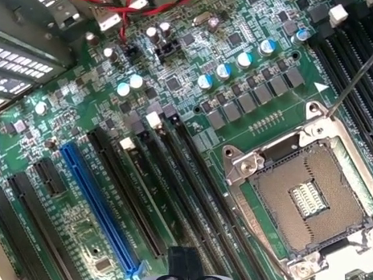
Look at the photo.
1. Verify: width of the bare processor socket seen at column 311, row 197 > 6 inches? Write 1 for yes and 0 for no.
0
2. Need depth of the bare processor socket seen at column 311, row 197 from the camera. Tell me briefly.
The bare processor socket seen at column 311, row 197 sits about 7.5 inches away.
